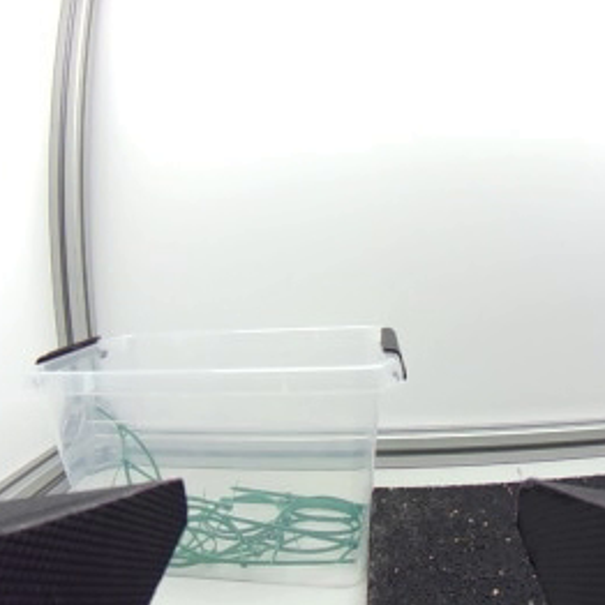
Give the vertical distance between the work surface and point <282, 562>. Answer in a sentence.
It's 1.8 cm up.
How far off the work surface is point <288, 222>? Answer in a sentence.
It's 28.6 cm up.
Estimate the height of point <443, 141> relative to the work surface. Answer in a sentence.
Its height is 37.6 cm.
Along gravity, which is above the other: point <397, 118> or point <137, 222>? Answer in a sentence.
It's point <397, 118>.
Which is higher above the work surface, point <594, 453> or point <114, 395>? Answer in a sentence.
It's point <114, 395>.
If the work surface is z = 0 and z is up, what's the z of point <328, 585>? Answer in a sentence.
Its height is 0.0 cm.
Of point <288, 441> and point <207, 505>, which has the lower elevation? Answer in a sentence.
Point <207, 505> is lower.
